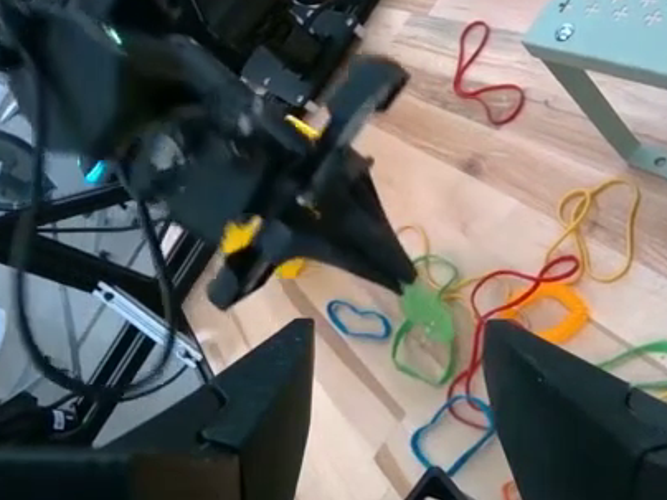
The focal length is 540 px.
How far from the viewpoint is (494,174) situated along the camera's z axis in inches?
16.76

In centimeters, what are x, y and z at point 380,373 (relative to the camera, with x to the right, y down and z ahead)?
(3.8, 9.9, 43.1)

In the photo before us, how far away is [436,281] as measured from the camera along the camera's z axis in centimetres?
42.7

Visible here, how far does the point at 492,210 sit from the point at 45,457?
1.334 ft

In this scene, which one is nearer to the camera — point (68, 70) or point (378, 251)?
point (68, 70)

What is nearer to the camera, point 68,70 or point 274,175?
point 68,70

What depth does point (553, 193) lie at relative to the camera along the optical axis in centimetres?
38.2

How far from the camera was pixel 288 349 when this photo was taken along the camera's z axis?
9.0cm

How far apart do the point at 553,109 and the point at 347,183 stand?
0.21m

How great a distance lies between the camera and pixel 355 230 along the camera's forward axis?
303mm

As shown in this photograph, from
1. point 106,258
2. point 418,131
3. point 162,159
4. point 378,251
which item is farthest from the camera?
point 106,258

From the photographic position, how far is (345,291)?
0.50 meters

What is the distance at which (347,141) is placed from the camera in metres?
0.29

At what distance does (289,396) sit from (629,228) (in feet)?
1.04

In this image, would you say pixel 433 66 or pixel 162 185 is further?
pixel 433 66

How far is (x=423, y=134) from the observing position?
1.649 feet

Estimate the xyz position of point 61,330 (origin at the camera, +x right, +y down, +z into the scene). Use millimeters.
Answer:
(-1772, 529, 3546)

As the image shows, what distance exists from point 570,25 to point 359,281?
0.944 ft

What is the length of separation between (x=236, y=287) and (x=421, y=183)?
0.22 metres

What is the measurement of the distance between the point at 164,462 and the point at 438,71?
1.733ft

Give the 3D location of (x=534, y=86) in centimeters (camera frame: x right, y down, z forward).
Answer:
(16.4, -13.3, 43.1)

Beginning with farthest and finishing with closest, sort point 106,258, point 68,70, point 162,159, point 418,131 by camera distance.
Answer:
point 106,258
point 418,131
point 162,159
point 68,70

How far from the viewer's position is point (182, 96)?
0.29 m
